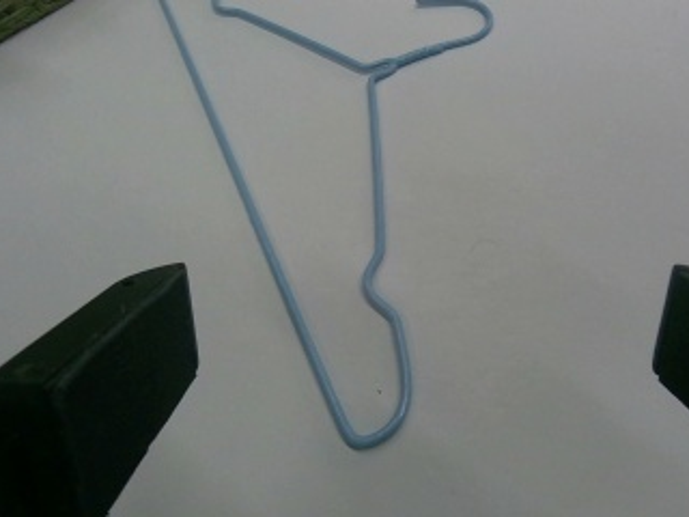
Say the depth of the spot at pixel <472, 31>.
30.6cm or so.
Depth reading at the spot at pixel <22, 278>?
I'd say 25.8cm.
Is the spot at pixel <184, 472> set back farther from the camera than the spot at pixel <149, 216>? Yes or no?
No.
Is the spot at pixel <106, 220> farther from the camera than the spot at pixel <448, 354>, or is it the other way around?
The spot at pixel <106, 220>, it's more distant.
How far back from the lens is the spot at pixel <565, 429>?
I'd estimate 17.5cm.
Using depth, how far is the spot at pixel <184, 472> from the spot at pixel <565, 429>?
15.3cm or so.
